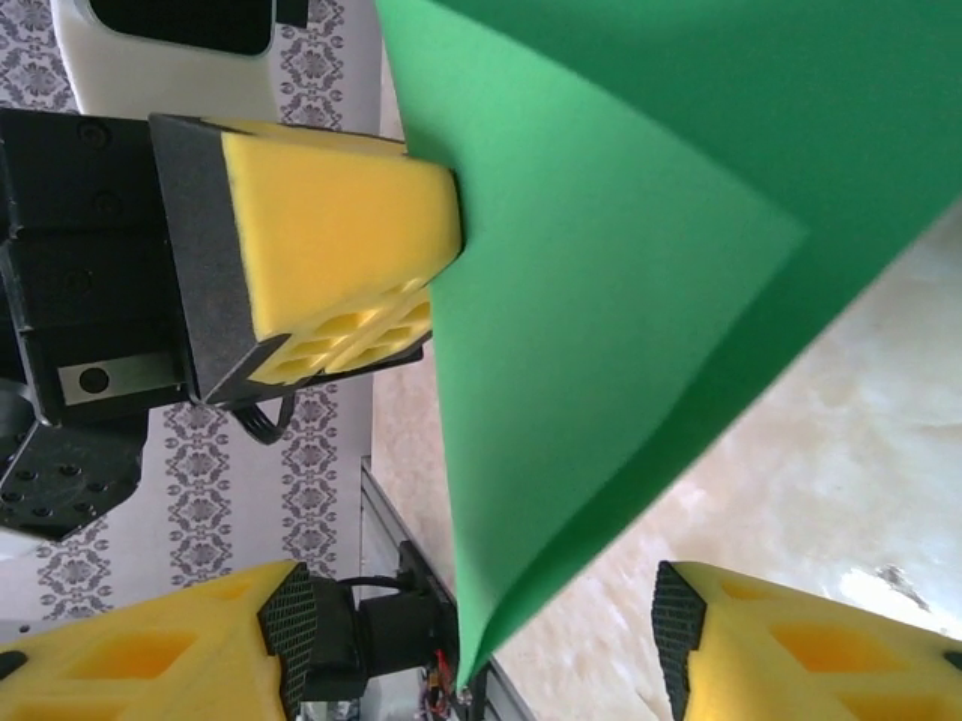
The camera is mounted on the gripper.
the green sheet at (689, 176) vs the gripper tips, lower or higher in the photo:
higher
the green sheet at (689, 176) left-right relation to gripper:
right
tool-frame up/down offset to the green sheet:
6 centimetres up
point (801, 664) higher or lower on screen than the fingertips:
lower
